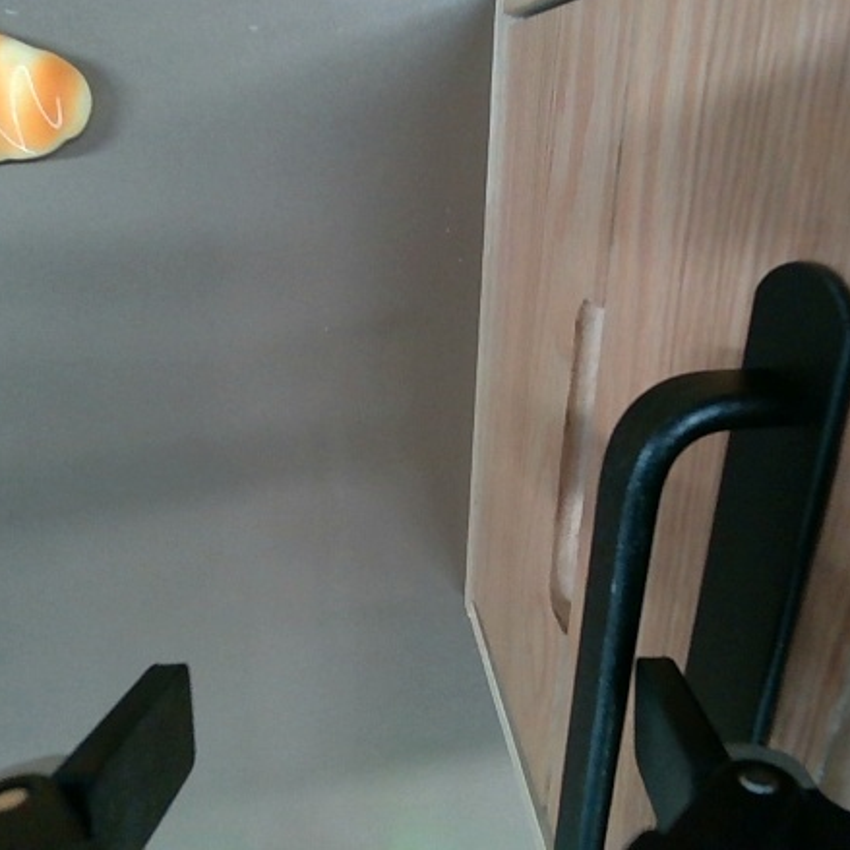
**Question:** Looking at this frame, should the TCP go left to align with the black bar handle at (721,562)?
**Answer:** nope

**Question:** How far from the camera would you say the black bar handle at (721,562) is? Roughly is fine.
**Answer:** approximately 16 cm

